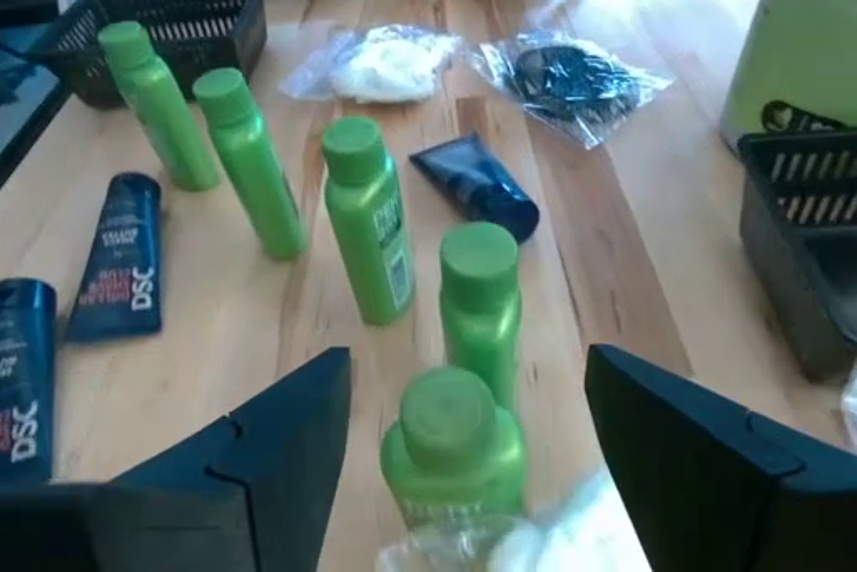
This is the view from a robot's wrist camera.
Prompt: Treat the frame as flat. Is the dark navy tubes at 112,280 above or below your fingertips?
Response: Above

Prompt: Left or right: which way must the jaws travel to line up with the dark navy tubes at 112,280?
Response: Left

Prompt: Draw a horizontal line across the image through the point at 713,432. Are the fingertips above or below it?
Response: Above

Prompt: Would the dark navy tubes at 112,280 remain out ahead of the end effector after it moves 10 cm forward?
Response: Yes

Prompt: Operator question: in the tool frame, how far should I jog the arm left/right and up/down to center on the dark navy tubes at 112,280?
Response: 17.3 cm to the left / 4.6 cm down

